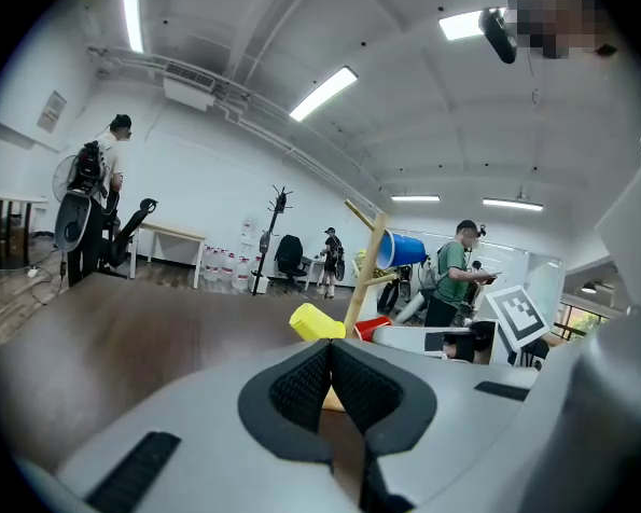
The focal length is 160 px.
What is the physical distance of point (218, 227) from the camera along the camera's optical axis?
8.776 feet

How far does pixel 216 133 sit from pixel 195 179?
3.080 feet

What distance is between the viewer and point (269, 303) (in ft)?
1.899

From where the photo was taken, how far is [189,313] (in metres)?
0.340

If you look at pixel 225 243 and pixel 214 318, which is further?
pixel 225 243

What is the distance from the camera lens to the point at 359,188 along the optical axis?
439.7cm

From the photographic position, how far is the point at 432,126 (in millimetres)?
2063

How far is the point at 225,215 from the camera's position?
2.712 m

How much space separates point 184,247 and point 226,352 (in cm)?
310.7

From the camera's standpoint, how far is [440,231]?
12.311 feet

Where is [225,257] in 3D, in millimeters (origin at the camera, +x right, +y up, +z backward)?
(-1611, -6, -2559)

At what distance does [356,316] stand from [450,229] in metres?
4.776

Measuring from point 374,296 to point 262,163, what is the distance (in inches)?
131.98

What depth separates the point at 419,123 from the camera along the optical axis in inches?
83.64

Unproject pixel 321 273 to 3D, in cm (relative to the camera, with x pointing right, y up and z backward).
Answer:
(2.7, -44.4, -428.6)

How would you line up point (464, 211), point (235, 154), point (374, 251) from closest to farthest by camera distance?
point (374, 251)
point (235, 154)
point (464, 211)

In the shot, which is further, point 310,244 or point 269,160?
point 310,244

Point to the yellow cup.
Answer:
(317,321)
